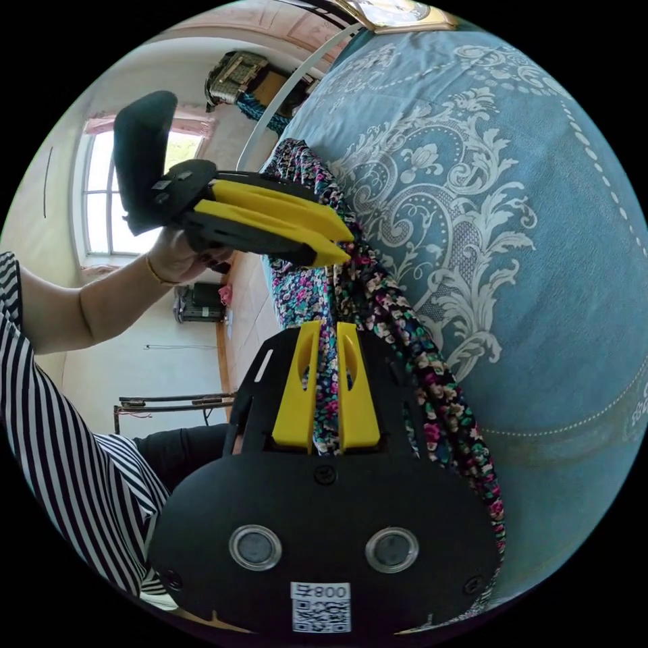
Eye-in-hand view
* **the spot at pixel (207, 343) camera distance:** 2713 mm
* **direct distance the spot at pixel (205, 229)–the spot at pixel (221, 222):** 12 mm
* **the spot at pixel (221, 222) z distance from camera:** 95 mm
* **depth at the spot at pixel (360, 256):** 159 mm
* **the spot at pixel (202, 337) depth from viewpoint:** 2714 mm
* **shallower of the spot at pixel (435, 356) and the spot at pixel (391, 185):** the spot at pixel (435, 356)
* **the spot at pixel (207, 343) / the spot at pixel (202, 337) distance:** 143 mm
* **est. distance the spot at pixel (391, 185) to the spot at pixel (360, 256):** 89 mm
